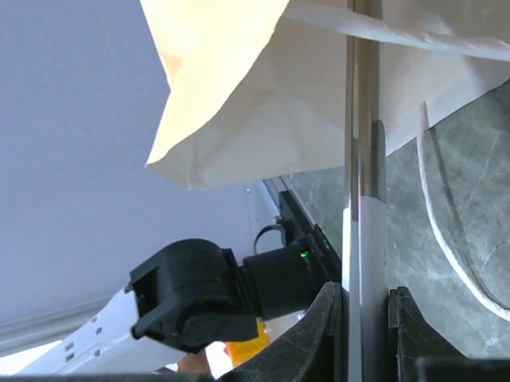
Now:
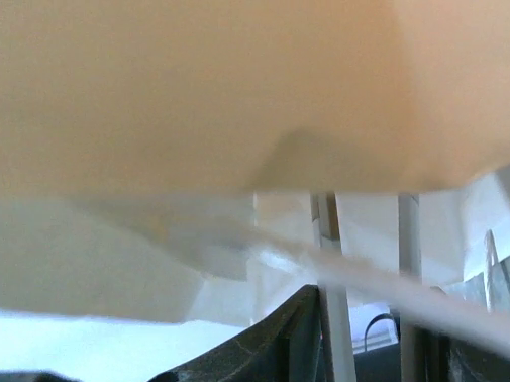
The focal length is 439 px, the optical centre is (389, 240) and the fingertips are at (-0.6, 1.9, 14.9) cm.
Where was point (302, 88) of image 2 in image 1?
out of view
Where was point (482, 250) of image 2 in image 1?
[414, 119]
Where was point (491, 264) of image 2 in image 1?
[424, 129]
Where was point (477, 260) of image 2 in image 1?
[407, 129]
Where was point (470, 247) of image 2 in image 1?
[397, 122]
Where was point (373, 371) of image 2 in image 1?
[264, 270]
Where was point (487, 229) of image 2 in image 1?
[422, 101]
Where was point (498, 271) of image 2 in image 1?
[428, 135]
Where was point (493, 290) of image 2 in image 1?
[424, 151]
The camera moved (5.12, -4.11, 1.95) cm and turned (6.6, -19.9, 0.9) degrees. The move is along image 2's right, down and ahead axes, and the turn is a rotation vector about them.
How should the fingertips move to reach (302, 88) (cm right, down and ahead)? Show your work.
Same point in image 1: out of view, so can't triangulate
Depth by eye ≈ 9.5 cm
Right of the camera = (x - centre x) * depth / focal length = (302 - 389) * 9.5 / 439 = -1.9 cm
Down from the camera = (y - centre y) * depth / focal length = (88 - 240) * 9.5 / 439 = -3.3 cm
From the fingertips = (right, down, depth) - fingertips = (-1.9, -3.3, 9.5) - (-0.6, 1.9, 14.9) = (-1.3, -5.2, -5.4) cm
Between the fingers? no
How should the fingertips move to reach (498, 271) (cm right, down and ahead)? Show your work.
Same point in image 1: (428, 135)
Lens distortion: small
Without the rotation = (428, 135) rotated by (-6.6, 19.9, -0.9) degrees = (589, 178)
Shift in y = 178 - 271 = -93 px
Pixels from centre = 178 - 240 = -62 px
Depth = (focal length * move down - pixels from centre * move ahead) / shift = (439 * (-4.11) - (-62) * 1.95) / (-93) = (-1804.29 - (-120.9)) / (-93) = -1683.39 / (-93) = 18.1 cm
Right of the camera = (x - centre x) * depth / focal length = (498 - 389) * 18.1 / 439 = 4.5 cm
Down from the camera = (y - centre y) * depth / focal length = (271 - 240) * 18.1 / 439 = 1.3 cm
From the fingertips = (right, down, depth) - fingertips = (4.5, 1.3, 18.1) - (-0.6, 1.9, 14.9) = (5.1, -0.6, 3.2) cm
Between the fingers? no
